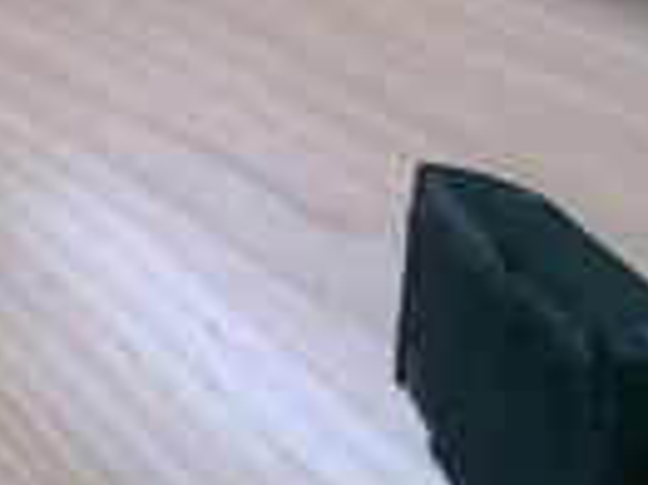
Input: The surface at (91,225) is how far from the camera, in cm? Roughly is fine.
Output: Approximately 23 centimetres.
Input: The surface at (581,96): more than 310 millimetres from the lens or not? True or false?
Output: False.
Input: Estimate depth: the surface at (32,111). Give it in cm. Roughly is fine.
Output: Somewhere near 25 centimetres.
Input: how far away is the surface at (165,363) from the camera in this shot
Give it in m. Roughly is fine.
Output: Estimated at 0.21 metres.
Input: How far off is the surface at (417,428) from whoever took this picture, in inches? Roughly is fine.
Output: The depth is 8 inches.
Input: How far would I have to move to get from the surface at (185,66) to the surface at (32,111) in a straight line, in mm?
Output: It's about 38 millimetres.
